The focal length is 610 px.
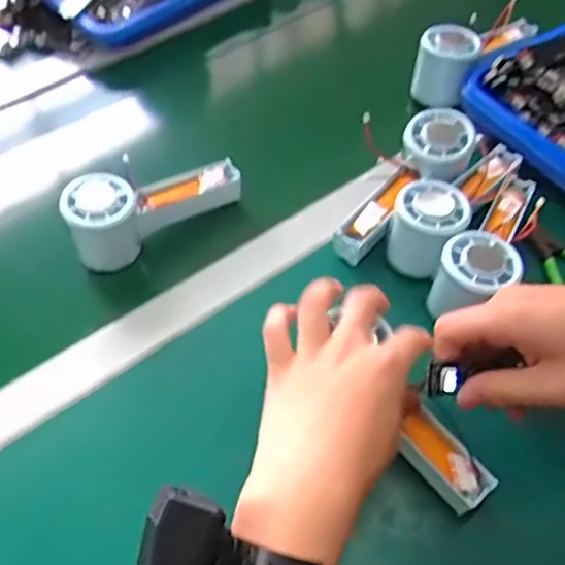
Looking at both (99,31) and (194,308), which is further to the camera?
(99,31)

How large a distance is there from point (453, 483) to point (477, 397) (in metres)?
0.062

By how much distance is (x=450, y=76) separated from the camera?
1.910 ft

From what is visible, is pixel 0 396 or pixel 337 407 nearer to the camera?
pixel 337 407

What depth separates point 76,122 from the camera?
4.959ft

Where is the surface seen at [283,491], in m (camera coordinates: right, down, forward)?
(0.000, 0.101, 0.289)

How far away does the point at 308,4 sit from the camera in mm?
875

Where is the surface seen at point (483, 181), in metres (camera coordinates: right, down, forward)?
(0.178, -0.089, 0.544)

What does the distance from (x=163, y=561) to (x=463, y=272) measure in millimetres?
277

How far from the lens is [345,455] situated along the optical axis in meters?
0.300

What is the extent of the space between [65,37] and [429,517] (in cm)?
62.9

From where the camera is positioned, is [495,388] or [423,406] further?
[423,406]

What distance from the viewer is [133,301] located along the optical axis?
22.96 inches

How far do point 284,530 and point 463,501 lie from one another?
145 mm

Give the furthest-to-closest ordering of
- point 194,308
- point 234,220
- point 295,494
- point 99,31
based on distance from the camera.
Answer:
point 99,31
point 234,220
point 194,308
point 295,494

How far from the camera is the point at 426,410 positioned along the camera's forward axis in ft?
1.295

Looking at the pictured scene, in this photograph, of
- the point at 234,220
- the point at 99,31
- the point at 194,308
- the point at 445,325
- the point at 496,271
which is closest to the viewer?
the point at 445,325

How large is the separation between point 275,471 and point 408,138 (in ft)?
1.071

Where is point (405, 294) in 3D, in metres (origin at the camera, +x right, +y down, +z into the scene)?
(0.102, 0.010, 0.503)

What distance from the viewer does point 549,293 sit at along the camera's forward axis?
1.140ft

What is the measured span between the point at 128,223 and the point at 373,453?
30.1 centimetres

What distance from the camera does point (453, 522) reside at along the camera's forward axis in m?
0.397

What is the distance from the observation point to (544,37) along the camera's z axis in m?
0.614
